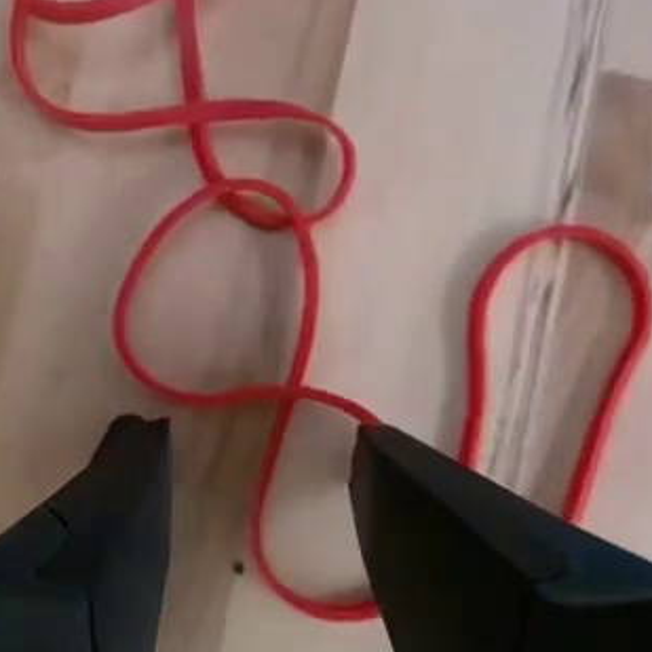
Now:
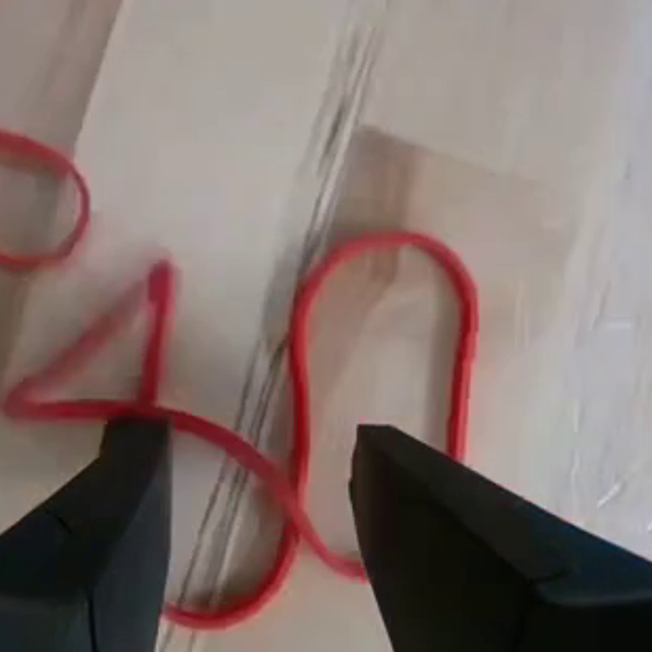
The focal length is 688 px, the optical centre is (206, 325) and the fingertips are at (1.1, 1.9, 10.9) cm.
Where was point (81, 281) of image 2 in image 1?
[350, 241]
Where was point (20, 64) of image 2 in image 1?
[272, 43]
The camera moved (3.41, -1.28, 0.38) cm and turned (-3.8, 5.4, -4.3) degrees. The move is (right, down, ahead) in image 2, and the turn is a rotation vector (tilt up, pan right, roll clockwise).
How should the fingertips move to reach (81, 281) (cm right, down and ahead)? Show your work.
In image 1: (350, 241)
Lens distortion: small
With the camera's turn undone = (350, 241) rotated by (3.8, -5.4, 4.3) degrees = (292, 205)
Parallax in x = 292 - 81 = 211 px
Pixels from centre = 292 - 206 = 86 px
Depth = (focal length · move right - pixels from centre · move ahead) / parallax = (688 · 3.41 - 86 · 0.38) / 211 = (2346.08 - 32.68) / 211 = 2313.4 / 211 = 11.0 cm
Right of the camera = (x - centre x) · depth / focal length = (81 - 206) · 11.0 / 688 = -2.0 cm
Down from the camera = (y - centre y) · depth / focal length = (281 - 325) · 11.0 / 688 = -0.7 cm
From the fingertips = (right, down, depth) - fingertips = (-2.0, -0.7, 11.0) - (1.1, 1.9, 10.9) = (-3.1, -2.6, 0.1) cm
Between the fingers? no
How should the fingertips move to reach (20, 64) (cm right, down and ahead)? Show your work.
In image 1: (272, 43)
Lens distortion: small
With the camera's turn undone = (272, 43) rotated by (3.8, -5.4, 4.3) degrees = (231, -6)
Parallax in x = 231 - 20 = 211 px
Pixels from centre = 231 - 206 = 25 px
Depth = (focal length · move right - pixels from centre · move ahead) / parallax = (688 · 3.41 - 25 · 0.38) / 211 = (2346.08 - 9.5) / 211 = 2336.58 / 211 = 11.1 cm
Right of the camera = (x - centre x) · depth / focal length = (20 - 206) · 11.1 / 688 = -3.0 cm
Down from the camera = (y - centre y) · depth / focal length = (64 - 325) · 11.1 / 688 = -4.2 cm
From the fingertips = (right, down, depth) - fingertips = (-3.0, -4.2, 11.1) - (1.1, 1.9, 10.9) = (-4.1, -6.1, 0.2) cm
Between the fingers? no
